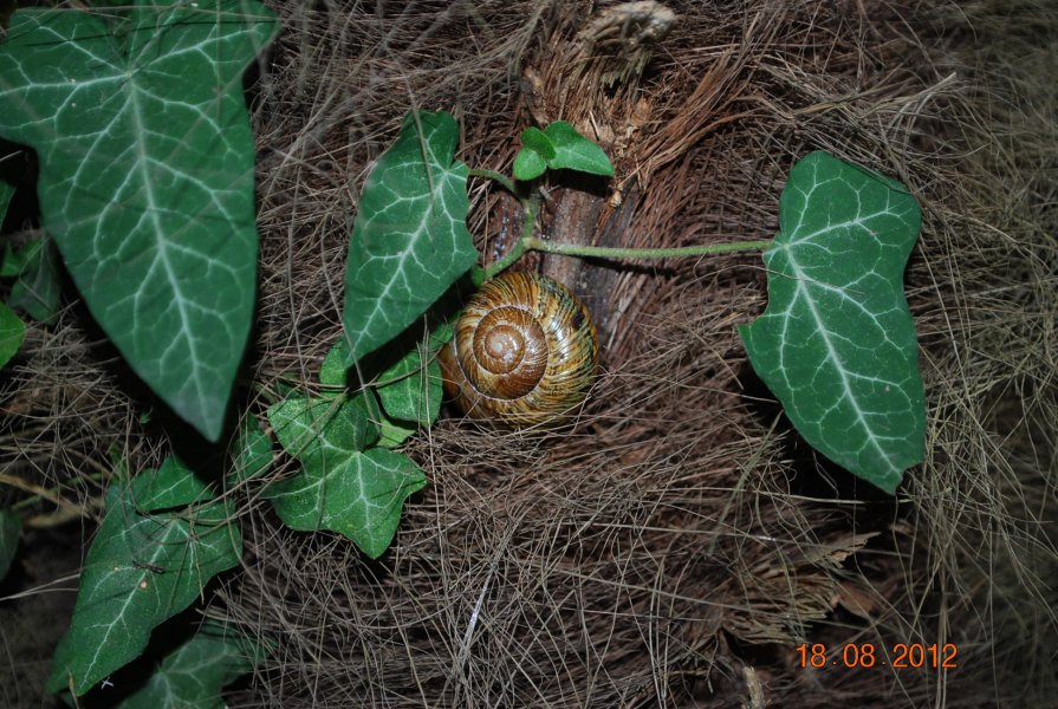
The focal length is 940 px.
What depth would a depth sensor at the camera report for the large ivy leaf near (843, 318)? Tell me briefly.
Roughly 17.4 cm from the viewpoint.
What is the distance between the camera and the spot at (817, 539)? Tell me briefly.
19.4 cm, roughly.
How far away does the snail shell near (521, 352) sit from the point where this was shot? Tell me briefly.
I'd estimate 18.2 cm.
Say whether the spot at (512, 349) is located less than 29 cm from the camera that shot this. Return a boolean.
True
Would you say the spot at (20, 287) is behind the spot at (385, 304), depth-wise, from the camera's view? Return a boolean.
True
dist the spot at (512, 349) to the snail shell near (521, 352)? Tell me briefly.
Just about 0.2 cm.
